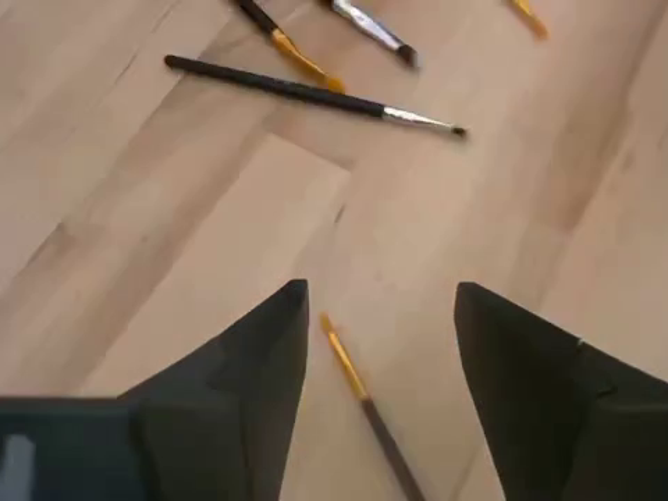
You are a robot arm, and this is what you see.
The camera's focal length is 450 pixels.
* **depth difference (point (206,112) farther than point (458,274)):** 0.027 metres
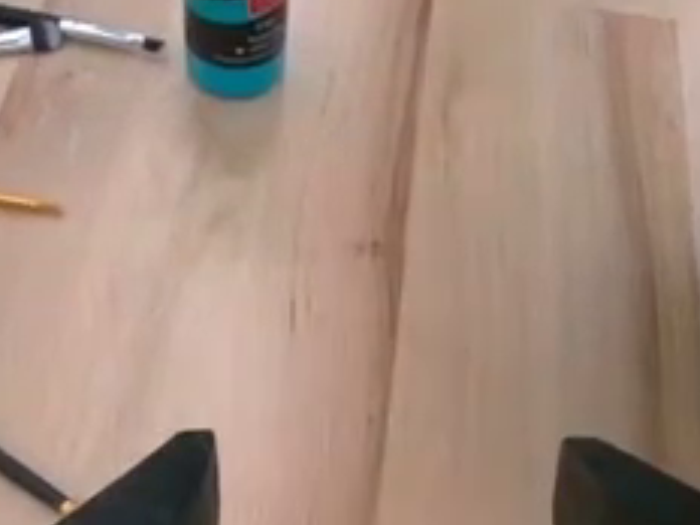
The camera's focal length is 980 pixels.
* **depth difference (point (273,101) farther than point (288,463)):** 0.078 metres
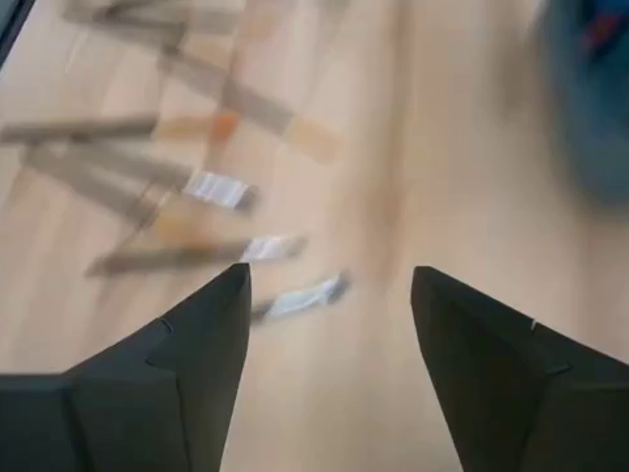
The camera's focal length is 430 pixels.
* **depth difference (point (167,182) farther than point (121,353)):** 0.233 metres
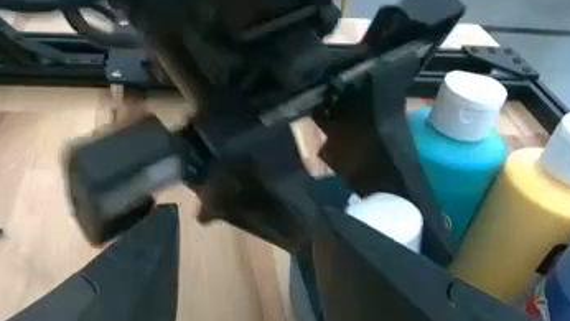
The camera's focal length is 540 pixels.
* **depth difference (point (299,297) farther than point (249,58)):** 0.116 metres
